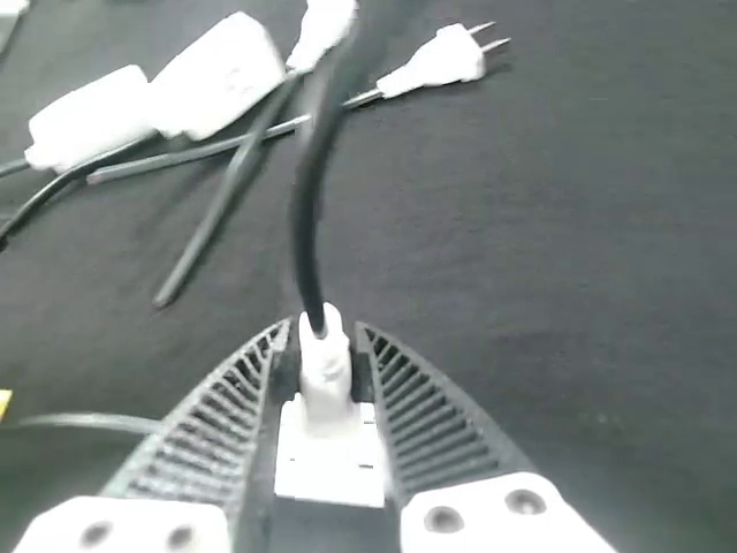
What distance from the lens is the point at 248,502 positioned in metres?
0.082

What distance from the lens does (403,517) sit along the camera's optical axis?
0.255 feet

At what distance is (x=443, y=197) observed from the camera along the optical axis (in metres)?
0.198

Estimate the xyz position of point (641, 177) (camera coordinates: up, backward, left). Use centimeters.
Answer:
(3.3, -18.9, -10.1)

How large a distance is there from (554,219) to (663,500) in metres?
0.093

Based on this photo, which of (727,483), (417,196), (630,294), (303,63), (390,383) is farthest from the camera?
(303,63)

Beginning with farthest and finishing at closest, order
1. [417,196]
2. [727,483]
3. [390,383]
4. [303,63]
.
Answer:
[303,63], [417,196], [727,483], [390,383]

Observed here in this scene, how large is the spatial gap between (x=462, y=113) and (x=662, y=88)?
77 mm

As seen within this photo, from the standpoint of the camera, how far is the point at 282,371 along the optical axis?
0.375 ft

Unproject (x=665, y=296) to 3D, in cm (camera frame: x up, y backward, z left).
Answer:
(-0.8, -16.8, -9.7)

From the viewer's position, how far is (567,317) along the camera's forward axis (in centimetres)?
17.0

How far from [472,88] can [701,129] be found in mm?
87

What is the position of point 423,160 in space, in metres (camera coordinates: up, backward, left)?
(0.044, -0.207, -0.024)

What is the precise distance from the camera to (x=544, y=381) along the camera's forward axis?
0.532ft

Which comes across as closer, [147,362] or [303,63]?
[147,362]

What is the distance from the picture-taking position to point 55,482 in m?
0.170

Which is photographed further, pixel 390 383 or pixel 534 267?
pixel 534 267

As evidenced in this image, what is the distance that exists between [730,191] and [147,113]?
0.734ft

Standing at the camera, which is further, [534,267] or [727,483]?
[534,267]

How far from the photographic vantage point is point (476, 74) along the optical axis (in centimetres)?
21.8

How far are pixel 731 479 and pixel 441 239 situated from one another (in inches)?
4.35

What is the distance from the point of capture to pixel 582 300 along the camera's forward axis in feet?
0.564
